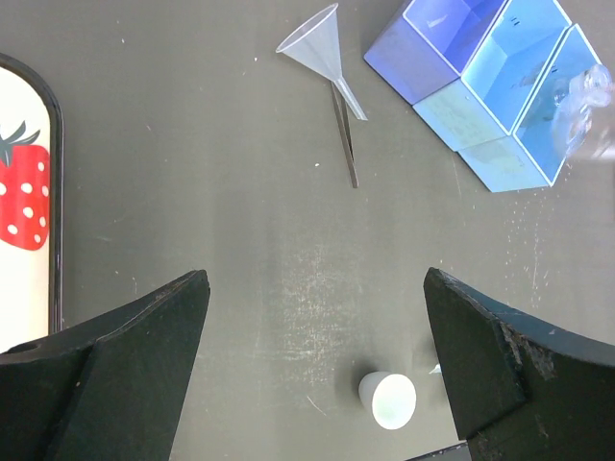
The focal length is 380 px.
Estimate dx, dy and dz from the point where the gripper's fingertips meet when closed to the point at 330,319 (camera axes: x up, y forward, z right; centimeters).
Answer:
(-6.1, 19.1, 1.5)

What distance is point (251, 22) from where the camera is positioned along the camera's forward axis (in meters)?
0.330

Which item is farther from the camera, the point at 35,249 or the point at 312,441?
the point at 312,441

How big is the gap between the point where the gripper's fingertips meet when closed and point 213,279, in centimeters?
17.3

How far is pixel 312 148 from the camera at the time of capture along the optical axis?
34.5 cm

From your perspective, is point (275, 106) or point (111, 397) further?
point (275, 106)

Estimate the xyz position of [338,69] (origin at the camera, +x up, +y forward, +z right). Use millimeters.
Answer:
(149, 344, 24)

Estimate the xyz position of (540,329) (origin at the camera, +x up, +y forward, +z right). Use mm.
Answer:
(-23, 85, 52)

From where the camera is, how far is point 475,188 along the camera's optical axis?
1.391 ft

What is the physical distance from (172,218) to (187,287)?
18.1 cm

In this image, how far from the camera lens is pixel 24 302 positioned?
246 millimetres

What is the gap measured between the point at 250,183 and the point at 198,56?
11.3 cm

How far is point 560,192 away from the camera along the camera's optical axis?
1.596 feet

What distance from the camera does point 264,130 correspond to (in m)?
0.328

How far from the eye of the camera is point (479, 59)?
1.435ft

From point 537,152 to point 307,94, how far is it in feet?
0.879

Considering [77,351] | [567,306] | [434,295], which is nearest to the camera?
[77,351]

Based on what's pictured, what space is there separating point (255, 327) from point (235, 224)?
0.285ft

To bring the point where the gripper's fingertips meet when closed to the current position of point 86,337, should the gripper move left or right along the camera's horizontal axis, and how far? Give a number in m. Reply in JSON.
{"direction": "left", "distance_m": 0.050}

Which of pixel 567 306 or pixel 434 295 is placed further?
pixel 567 306

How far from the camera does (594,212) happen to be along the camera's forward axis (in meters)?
0.513

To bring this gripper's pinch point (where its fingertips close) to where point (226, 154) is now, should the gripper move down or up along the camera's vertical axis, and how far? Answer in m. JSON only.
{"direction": "up", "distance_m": 0.083}

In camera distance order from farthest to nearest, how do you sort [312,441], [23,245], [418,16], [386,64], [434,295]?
[418,16], [386,64], [312,441], [23,245], [434,295]

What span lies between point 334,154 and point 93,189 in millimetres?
203

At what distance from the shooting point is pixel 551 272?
0.468 meters

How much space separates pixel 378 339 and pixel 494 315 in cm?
27.8

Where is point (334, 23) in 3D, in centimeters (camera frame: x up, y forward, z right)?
(18.9, 33.9, 2.0)
